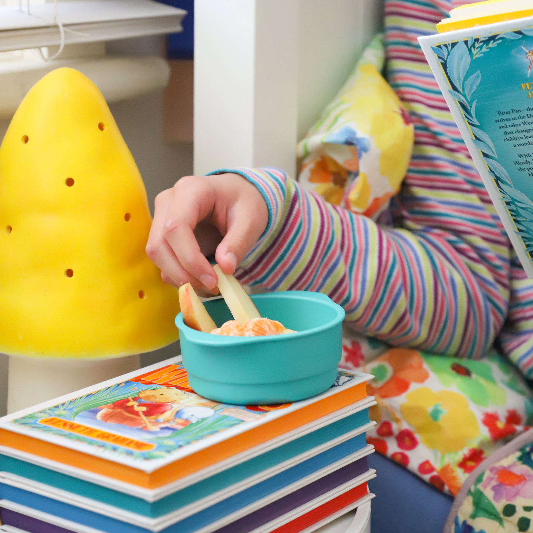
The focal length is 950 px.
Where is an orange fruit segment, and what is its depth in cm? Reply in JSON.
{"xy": [263, 327], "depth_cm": 67.3}
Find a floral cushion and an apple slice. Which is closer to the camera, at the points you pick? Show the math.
Floral cushion: pixel (360, 141), depth ≈ 94.1 cm
Apple slice: pixel (236, 297), depth ≈ 71.7 cm
Depths: 71.7 < 94.1
Closer to the camera: apple slice
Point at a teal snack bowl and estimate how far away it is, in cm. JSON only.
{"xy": [267, 353], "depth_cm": 64.4}
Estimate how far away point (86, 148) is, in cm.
76.1
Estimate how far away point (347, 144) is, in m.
0.965
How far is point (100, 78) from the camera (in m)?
0.957
